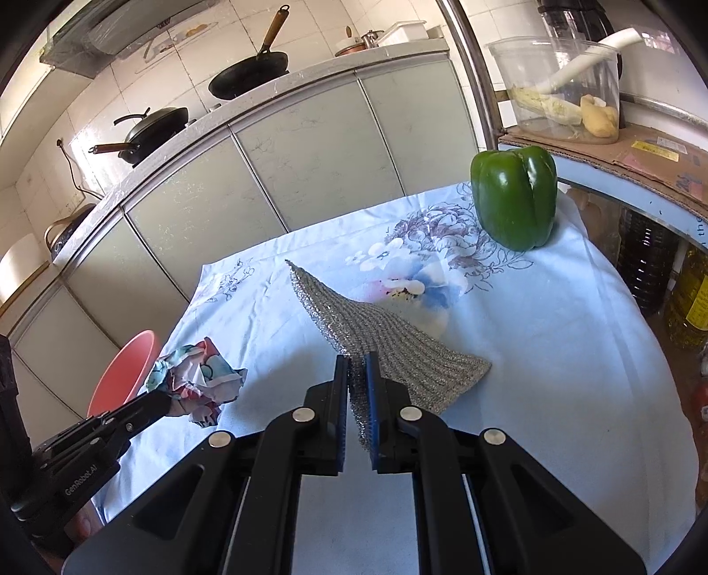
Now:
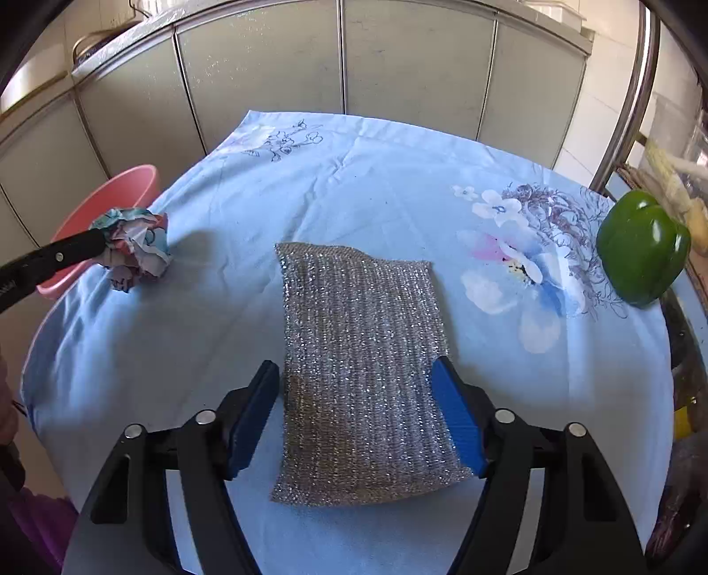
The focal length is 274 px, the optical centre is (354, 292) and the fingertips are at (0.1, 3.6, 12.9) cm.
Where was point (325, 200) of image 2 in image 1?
[261, 315]
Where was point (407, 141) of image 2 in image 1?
[309, 241]
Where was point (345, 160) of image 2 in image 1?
[272, 279]
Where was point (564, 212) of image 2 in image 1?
[441, 219]
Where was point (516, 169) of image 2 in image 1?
[394, 212]
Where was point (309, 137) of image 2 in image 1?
[245, 272]
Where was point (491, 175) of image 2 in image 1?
[373, 231]
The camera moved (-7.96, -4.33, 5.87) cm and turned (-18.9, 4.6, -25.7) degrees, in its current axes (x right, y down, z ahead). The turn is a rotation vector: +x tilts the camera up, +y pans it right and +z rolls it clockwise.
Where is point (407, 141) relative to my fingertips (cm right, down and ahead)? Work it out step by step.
Match in image 1: (309, 241)
Lens distortion: too large to triangulate
Depth by eye ≈ 24.7 cm
Right of the camera ≈ 5.4 cm
Down from the camera ≈ -15.5 cm
From the fingertips = (right, down, depth) - fingertips = (5.4, -15.5, 24.7) - (0.1, 3.6, 12.9) = (5.3, -19.1, 11.8) cm
Between the fingers? no
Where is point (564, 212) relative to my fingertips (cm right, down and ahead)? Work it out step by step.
Match in image 1: (441, 219)
Lens distortion: too large to triangulate
Depth by eye ≈ 19.3 cm
Right of the camera ≈ 19.8 cm
Down from the camera ≈ -7.6 cm
From the fingertips = (right, down, depth) - fingertips = (19.8, -7.6, 19.3) - (0.1, 3.6, 12.9) = (19.7, -11.2, 6.4) cm
Between the fingers? no
